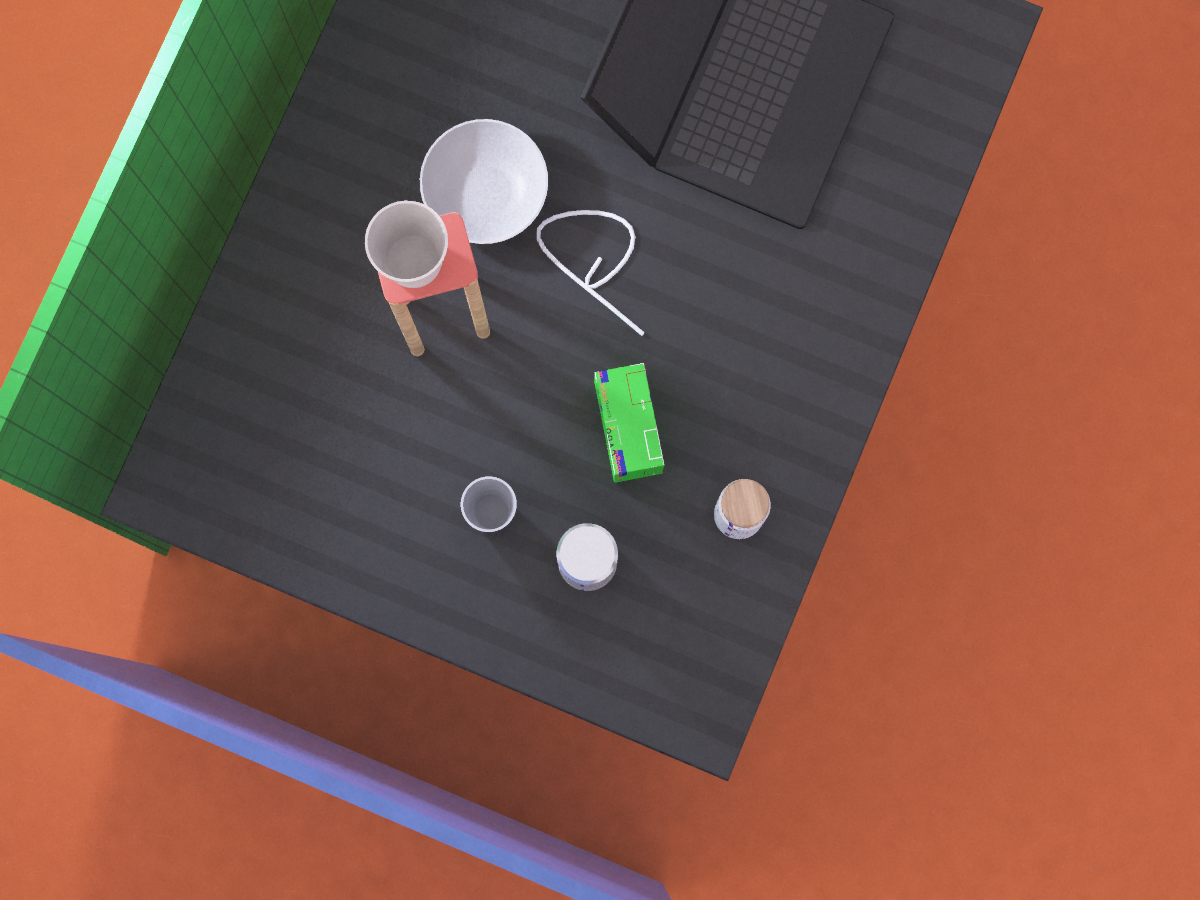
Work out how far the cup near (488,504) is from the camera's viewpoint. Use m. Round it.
Around 2.7 metres

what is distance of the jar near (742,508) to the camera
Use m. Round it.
Around 2.5 metres

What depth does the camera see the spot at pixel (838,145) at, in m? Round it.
Around 2.7 metres

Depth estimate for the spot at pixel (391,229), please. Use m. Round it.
Around 2.4 metres

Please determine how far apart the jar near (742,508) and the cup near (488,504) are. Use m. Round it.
Around 0.3 metres

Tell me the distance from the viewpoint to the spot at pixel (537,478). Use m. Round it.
Around 2.7 metres

